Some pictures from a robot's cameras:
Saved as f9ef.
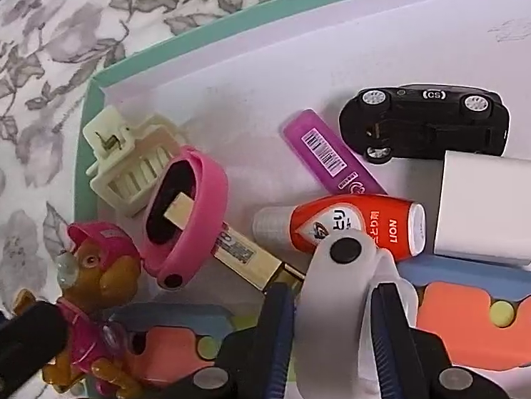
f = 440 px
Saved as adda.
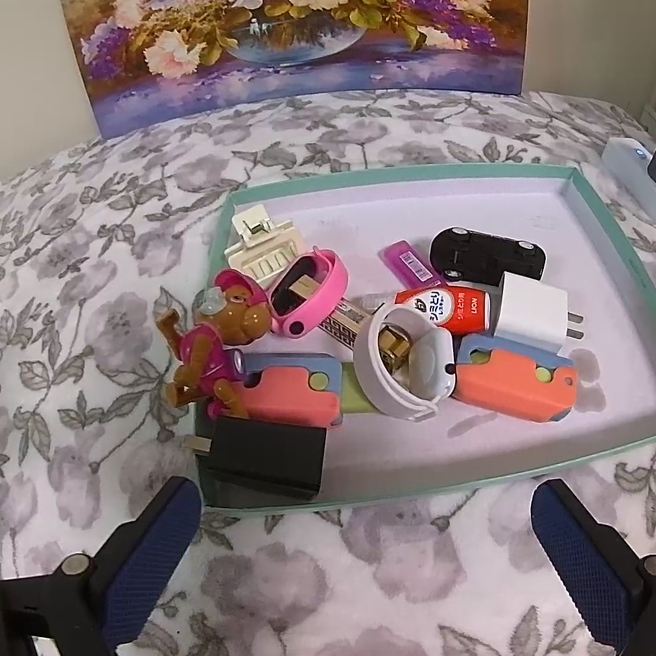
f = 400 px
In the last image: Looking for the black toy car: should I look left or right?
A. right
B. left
A.
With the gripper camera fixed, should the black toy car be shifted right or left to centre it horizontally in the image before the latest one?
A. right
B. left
B.
